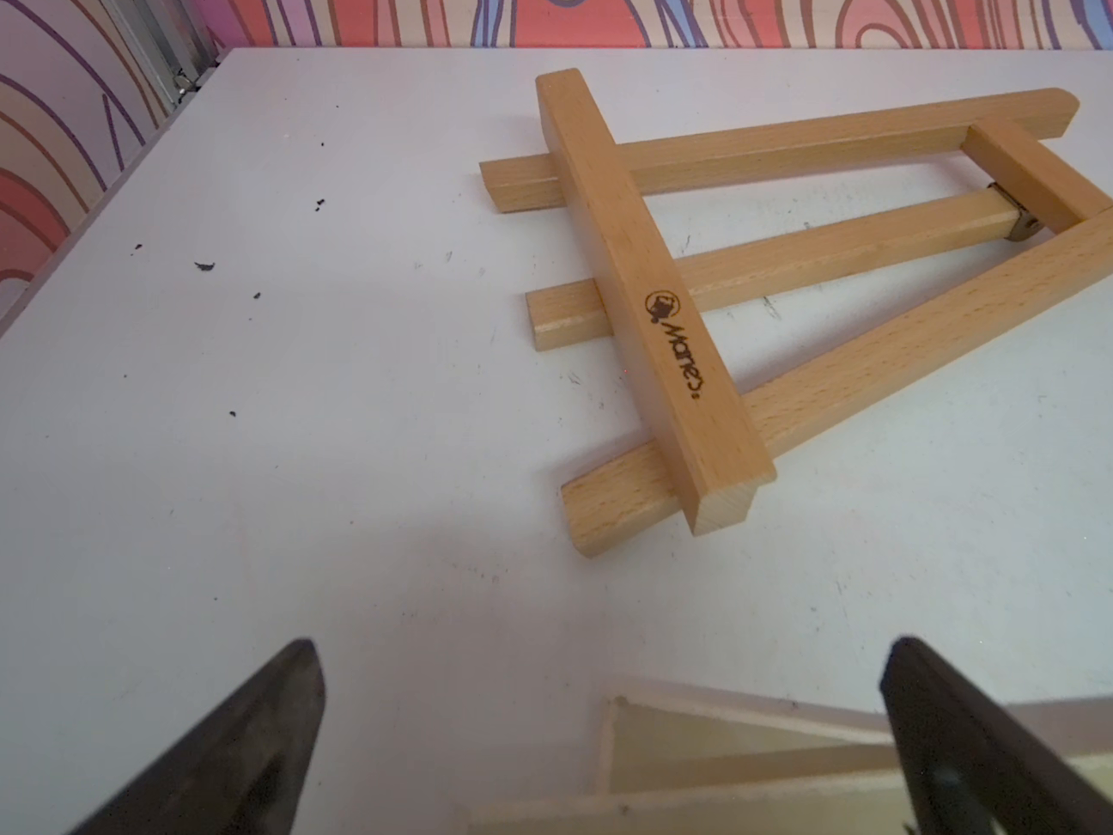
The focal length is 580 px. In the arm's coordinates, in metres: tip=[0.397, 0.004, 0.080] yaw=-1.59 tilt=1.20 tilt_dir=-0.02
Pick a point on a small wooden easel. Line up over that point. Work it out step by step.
Small wooden easel: at (699, 469)
Where the gripper would land: (599, 751)
Gap right in the image ≈ 0.024 m
Gap up in the image ≈ 0.047 m
Image right, in the arm's axes = (cos(yaw), sin(yaw)) = (cos(-1.59), sin(-1.59)) = (-0.019, -1.000)
Image up, in the arm's axes = (-sin(yaw), cos(yaw)) = (1.000, -0.019)
Move = gap right × image right + gap up × image up = 0.024 × (-0.019, -1.000) + 0.047 × (1.000, -0.019) = (0.047, -0.025) m
Goal = tip + move = (0.397, 0.004) + (0.047, -0.025) = (0.444, -0.021) m
Length of the move = √(0.047² + (-0.025)²) = 0.053 m
Already lined up (within 0.02 m)? 0.053 ≥ 0.02, so no
